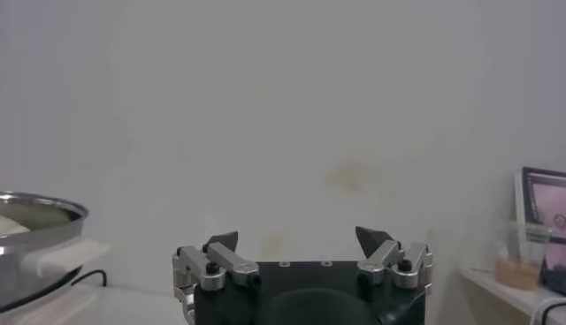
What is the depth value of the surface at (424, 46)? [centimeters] The camera sees the surface at (424, 46) at a depth of 62 cm.
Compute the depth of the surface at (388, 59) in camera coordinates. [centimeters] The surface at (388, 59) is at a depth of 63 cm.
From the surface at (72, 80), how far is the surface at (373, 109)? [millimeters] The distance of the surface at (72, 80) from the surface at (373, 109) is about 683 mm.
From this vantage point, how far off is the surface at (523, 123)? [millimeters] The camera sees the surface at (523, 123) at a depth of 625 mm.
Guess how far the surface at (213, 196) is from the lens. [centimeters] In camera coordinates, the surface at (213, 196) has a depth of 65 cm.
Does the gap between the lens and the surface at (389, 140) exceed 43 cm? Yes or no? yes
